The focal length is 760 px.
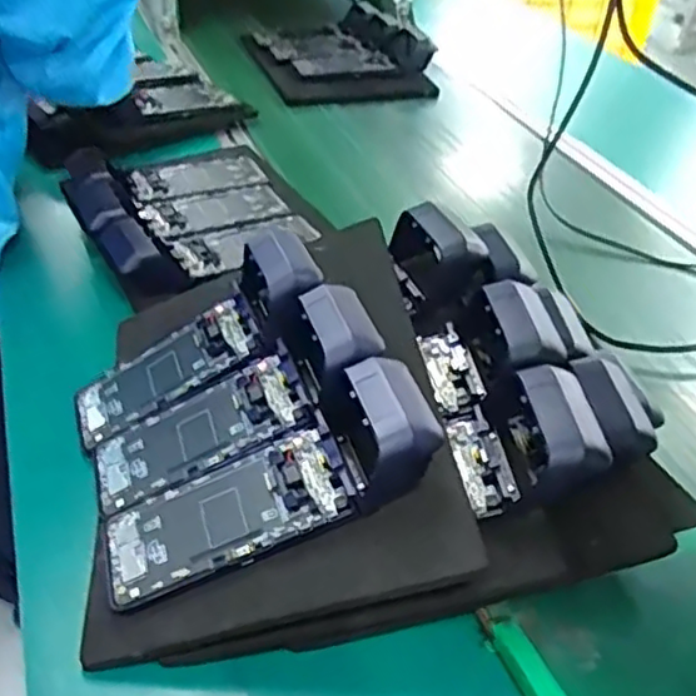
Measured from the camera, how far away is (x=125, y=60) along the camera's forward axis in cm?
78.6

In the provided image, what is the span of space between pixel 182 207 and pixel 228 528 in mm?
511

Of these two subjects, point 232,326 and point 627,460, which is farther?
point 232,326

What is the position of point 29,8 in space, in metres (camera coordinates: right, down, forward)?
(-0.255, -0.263, 0.645)

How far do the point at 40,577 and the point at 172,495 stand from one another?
11.00 inches

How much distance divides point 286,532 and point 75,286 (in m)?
0.489

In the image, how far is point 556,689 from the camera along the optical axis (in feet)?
1.385

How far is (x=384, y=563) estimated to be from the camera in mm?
418

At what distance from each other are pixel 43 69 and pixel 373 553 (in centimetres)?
54.8

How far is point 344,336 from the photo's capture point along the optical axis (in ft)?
1.626

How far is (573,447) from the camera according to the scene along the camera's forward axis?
44.6cm

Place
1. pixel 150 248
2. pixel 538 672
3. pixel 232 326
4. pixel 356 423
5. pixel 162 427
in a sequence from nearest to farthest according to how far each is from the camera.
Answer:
1. pixel 538 672
2. pixel 356 423
3. pixel 162 427
4. pixel 232 326
5. pixel 150 248

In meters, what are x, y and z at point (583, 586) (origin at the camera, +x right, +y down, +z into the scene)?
(0.152, 0.156, 0.480)

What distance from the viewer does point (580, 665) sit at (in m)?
0.437

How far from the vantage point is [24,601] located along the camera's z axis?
0.655 metres

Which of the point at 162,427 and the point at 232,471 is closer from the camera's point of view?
the point at 232,471

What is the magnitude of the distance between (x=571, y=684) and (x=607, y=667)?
0.092 feet

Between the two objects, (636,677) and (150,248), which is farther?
(150,248)

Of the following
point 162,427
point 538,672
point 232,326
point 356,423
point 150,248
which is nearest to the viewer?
point 538,672

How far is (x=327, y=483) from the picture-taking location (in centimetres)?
46.1

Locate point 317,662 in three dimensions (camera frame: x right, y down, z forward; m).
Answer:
(-0.019, 0.197, 0.448)

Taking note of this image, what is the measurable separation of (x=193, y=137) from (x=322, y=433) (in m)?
0.714

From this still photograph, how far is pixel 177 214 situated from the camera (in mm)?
858
